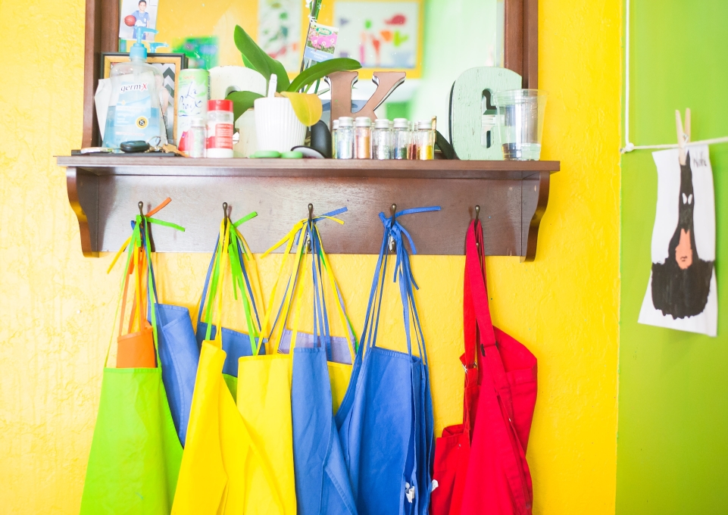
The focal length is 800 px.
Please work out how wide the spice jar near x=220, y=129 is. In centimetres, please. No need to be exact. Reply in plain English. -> Side to side, the width of the spice jar near x=220, y=129 is about 4 centimetres.
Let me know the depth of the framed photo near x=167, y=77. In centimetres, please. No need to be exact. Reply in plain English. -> The framed photo near x=167, y=77 appears at a camera distance of 138 centimetres.
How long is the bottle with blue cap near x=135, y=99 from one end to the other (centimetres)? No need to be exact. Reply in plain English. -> Physically, the bottle with blue cap near x=135, y=99 is about 19 centimetres in length.
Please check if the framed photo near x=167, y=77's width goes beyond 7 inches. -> No.
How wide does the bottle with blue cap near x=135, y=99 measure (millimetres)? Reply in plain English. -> The estimated width of the bottle with blue cap near x=135, y=99 is 78 millimetres.
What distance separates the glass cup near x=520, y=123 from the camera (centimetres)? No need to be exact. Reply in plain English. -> The range from the camera to the glass cup near x=520, y=123 is 131 centimetres.
